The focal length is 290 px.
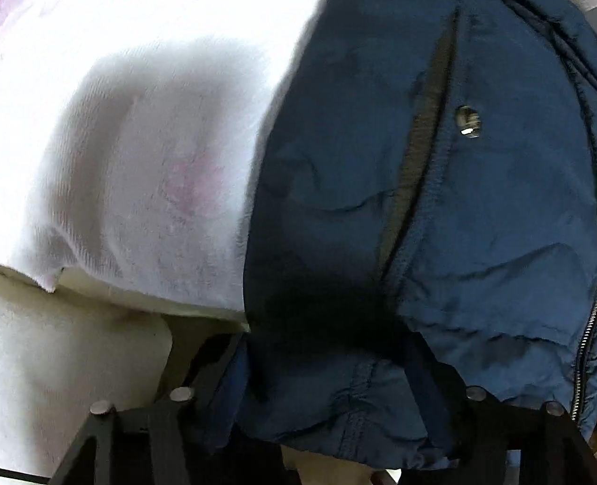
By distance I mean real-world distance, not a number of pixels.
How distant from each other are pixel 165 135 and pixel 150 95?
2.7 cm

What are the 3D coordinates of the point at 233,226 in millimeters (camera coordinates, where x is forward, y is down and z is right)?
(132, -8, -30)

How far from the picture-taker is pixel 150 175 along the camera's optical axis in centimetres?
12.6

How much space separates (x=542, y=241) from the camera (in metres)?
0.122

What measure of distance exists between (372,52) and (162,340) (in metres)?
0.253

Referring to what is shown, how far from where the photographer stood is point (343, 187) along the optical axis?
118mm

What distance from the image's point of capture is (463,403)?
0.064 metres

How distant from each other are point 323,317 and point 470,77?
147 millimetres

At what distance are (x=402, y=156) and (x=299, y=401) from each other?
123 mm

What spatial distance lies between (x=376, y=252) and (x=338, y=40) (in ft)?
0.347

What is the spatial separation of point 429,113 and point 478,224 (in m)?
0.058

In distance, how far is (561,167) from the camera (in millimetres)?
123

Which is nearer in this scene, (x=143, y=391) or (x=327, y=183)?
(x=327, y=183)

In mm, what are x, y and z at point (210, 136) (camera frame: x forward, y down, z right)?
(127, -50, -42)

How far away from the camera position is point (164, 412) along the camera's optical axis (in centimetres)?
6.4

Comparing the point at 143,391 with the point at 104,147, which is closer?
the point at 104,147

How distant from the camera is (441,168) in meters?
0.117

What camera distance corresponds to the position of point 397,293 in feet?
0.403

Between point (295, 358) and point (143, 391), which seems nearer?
point (295, 358)

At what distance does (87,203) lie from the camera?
12.3cm

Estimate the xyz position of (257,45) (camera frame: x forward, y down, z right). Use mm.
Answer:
(127, -104, -24)
